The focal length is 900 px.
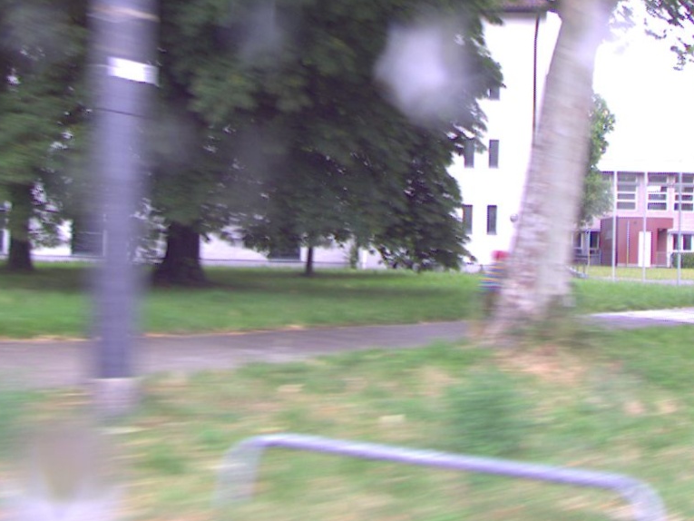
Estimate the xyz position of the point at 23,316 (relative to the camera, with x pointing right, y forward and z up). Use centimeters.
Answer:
(-352, 972, -58)

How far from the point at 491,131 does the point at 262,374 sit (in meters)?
14.0

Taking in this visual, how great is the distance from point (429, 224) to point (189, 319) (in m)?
8.14

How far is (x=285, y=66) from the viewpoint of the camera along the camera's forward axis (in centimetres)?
1472

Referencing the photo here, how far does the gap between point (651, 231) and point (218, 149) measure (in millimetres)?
61677

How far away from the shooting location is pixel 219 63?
13.6 meters

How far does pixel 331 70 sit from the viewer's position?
46.0 feet

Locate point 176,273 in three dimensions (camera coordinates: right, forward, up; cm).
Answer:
(-370, 1937, -27)

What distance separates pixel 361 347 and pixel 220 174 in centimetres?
702

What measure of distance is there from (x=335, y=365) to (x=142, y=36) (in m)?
3.33

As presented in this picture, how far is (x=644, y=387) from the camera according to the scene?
788cm

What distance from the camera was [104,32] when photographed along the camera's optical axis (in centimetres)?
590

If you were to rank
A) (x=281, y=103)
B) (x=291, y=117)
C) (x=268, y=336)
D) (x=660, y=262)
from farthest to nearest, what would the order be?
1. (x=660, y=262)
2. (x=291, y=117)
3. (x=281, y=103)
4. (x=268, y=336)

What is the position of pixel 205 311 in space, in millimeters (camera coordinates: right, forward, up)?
(-1863, 11771, -649)

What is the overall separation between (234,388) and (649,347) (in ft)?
18.1

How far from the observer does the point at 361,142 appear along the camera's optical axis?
51.6ft

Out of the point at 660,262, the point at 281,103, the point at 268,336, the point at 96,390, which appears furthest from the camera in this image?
the point at 660,262

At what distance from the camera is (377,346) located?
9.30 m

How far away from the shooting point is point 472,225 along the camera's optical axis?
59.4 ft

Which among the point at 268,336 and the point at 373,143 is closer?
the point at 268,336

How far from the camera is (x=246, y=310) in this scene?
12.3 m
